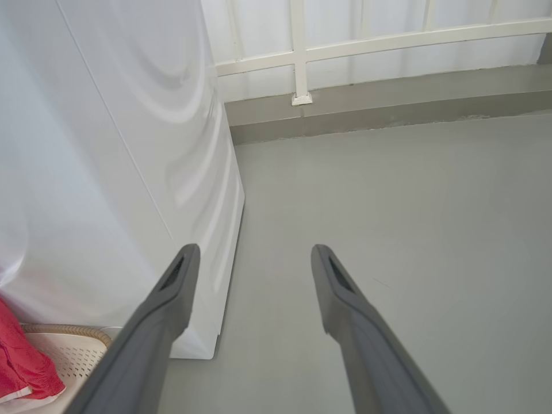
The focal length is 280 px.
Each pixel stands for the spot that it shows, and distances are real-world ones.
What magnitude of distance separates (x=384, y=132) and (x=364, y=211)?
0.43 m

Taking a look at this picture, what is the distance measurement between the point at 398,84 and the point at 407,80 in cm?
5.6

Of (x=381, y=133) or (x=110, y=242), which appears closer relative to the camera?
(x=110, y=242)

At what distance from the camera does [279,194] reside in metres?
0.81

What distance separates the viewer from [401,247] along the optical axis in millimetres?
609

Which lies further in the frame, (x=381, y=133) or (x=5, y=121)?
(x=381, y=133)

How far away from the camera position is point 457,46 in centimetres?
115.4

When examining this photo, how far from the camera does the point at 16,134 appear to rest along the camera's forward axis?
185 mm

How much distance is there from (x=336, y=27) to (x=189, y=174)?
3.041 feet

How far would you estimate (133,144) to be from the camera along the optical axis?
25.9cm

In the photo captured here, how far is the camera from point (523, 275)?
527 mm

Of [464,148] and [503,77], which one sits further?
[503,77]

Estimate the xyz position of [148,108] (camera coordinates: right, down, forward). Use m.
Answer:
(-0.136, -0.104, 0.295)

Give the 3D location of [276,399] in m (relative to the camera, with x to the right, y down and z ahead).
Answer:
(0.001, 0.290, 0.402)

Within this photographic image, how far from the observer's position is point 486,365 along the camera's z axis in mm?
416

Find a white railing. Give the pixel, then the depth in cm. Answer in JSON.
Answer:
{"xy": [397, 39], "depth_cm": 102.3}

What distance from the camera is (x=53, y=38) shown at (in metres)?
0.18

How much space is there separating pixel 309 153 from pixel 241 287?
1.804 ft
